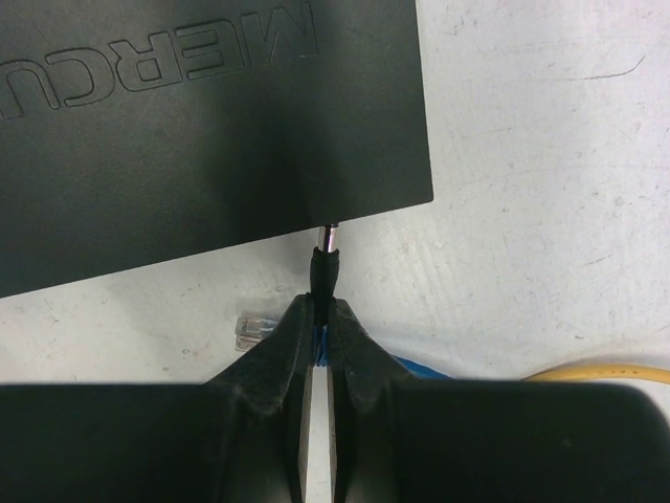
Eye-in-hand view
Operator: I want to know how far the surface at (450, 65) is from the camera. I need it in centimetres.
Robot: 13.6 centimetres
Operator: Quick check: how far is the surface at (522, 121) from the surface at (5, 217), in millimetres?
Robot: 149 millimetres
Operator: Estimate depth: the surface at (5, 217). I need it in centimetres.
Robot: 10.8 centimetres
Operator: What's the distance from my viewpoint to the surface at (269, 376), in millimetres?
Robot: 82 millimetres
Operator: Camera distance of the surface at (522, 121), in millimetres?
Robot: 147 millimetres
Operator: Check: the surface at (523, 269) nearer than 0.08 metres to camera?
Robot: no
